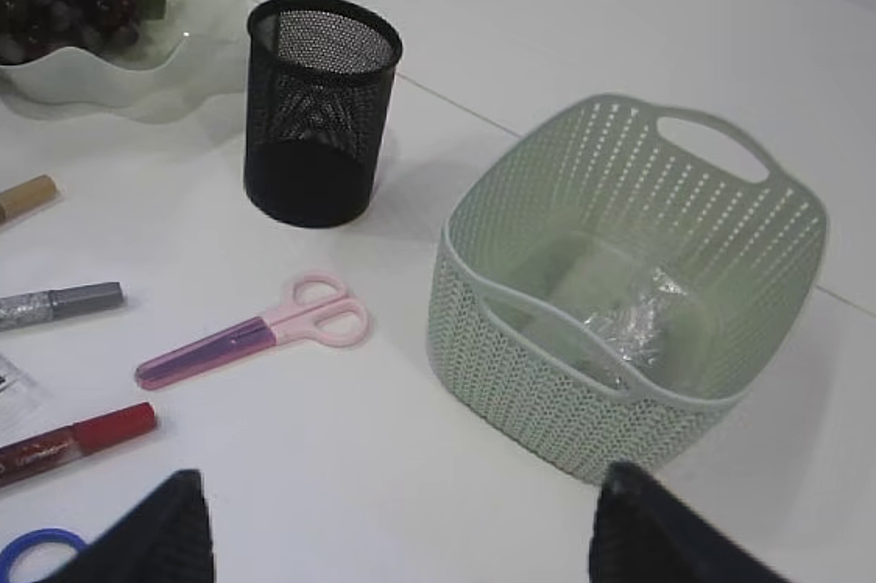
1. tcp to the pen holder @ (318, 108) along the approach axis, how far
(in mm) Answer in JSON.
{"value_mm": 310}
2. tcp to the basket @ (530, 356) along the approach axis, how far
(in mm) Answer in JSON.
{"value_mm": 187}
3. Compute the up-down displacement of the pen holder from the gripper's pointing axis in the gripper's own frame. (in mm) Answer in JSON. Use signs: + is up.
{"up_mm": 12}
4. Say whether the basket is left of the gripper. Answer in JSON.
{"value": false}
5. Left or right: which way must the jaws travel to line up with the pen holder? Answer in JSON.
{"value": "left"}
